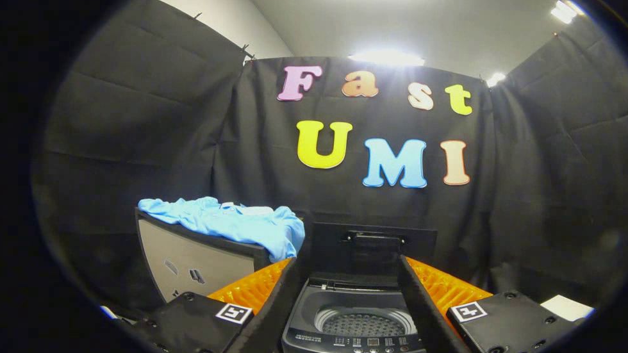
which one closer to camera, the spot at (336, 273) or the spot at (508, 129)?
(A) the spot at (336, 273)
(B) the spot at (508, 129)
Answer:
(A)
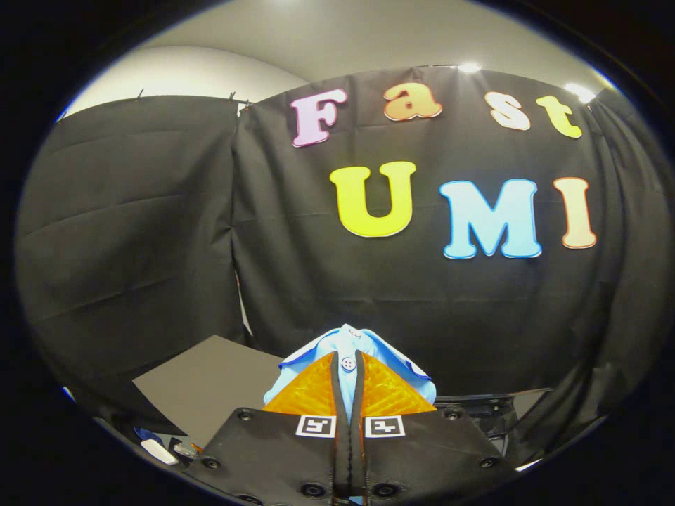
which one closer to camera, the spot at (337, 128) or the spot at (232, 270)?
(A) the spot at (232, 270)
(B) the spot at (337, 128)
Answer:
(B)
